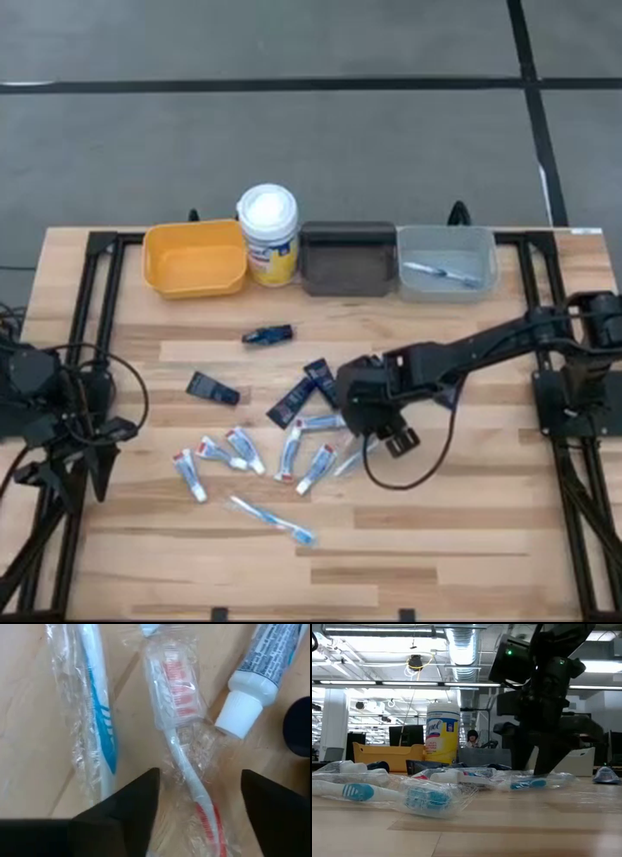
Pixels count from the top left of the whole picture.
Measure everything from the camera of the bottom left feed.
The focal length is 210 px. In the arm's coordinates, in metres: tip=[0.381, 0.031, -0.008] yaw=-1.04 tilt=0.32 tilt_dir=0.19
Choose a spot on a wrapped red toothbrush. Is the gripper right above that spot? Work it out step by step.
Wrapped red toothbrush: pixel (179, 728)
Going straight down, the gripper lands at: (199, 775)
Offset right in the picture ≈ -0.010 m
Offset up in the picture ≈ 0.026 m
Picture right, in the arm's axes = (cos(yaw), sin(yaw)) = (cos(-1.04), sin(-1.04)) = (0.506, -0.862)
Picture up, in the arm's axes = (-sin(yaw), cos(yaw)) = (0.862, 0.506)
Move = offset right · picture right + offset up · picture up = -0.010 · (0.506, -0.862) + 0.026 · (0.862, 0.506) = (0.017, 0.022) m
Goal = tip + move = (0.381, 0.031) + (0.017, 0.022) = (0.398, 0.053) m
Length of the move = √(0.017² + 0.022²) = 0.028 m
Lined up (within 0.02 m)? 0.028 ≥ 0.02, so no
